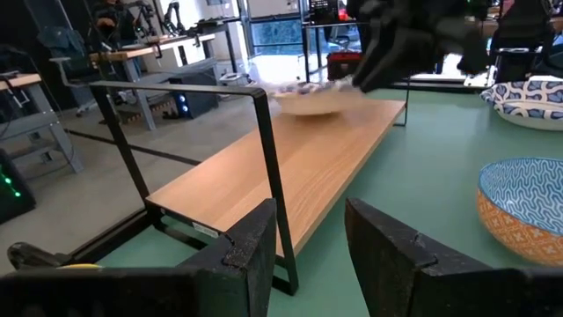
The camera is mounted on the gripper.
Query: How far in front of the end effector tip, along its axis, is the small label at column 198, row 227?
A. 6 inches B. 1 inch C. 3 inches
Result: A
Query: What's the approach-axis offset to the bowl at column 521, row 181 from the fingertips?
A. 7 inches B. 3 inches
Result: A
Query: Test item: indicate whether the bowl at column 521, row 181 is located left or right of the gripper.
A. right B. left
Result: A
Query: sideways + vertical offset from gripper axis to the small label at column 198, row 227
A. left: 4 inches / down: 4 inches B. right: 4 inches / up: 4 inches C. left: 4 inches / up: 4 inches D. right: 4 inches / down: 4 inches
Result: A
